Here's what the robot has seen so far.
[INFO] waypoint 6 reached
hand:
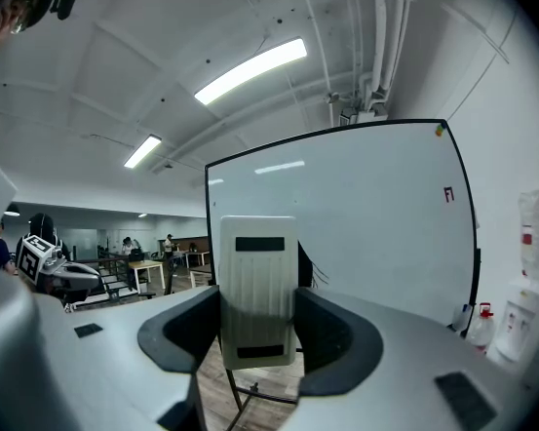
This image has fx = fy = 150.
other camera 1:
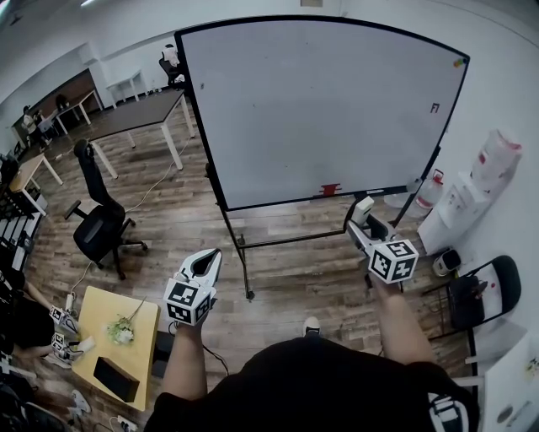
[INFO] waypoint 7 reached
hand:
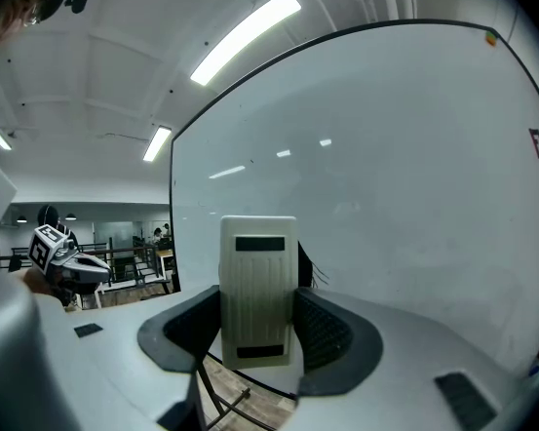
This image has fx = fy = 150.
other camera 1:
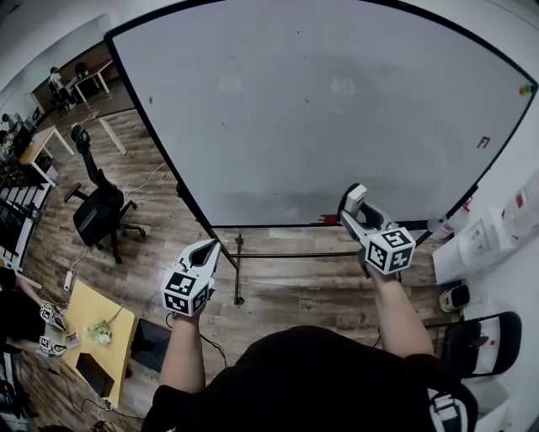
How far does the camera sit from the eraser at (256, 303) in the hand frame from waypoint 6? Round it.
0.1 metres

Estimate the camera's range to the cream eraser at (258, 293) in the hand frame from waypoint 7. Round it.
0.1 metres

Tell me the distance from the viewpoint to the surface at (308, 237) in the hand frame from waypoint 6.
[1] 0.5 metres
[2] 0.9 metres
1

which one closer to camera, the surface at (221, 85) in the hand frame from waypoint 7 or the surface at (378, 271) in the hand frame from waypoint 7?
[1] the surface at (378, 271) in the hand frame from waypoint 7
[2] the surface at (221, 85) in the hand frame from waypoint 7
1

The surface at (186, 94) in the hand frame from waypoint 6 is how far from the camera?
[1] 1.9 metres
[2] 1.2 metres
1

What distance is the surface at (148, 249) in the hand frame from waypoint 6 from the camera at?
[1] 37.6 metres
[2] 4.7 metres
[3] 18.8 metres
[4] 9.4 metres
2

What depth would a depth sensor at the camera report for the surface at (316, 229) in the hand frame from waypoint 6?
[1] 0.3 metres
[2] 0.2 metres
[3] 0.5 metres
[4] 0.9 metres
3

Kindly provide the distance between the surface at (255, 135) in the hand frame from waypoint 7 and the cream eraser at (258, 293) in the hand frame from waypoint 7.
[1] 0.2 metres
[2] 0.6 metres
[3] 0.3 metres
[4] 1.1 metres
3

